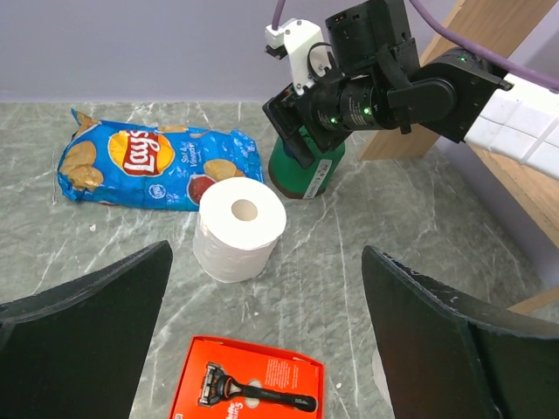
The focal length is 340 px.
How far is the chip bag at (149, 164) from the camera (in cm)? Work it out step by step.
Physical size ≈ 30.2 cm
Edges: (63, 154), (262, 178)
Size in pixels = √((262 − 63)² + (178 − 154)²) = 200 px
Depth = focal length × physical size ÷ size in pixels = 340 × 30.2 ÷ 200 = 51.3 cm
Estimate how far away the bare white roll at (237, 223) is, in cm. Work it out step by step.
Physical size ≈ 14.5 cm
Edges: (210, 275), (259, 182)
Size in pixels = √((259 − 210)² + (275 − 182)²) = 105 px
Depth = focal length × physical size ÷ size in pixels = 340 × 14.5 ÷ 105 = 47.0 cm
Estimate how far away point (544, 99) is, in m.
0.259
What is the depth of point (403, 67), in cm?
31.3
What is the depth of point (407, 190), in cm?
71.7
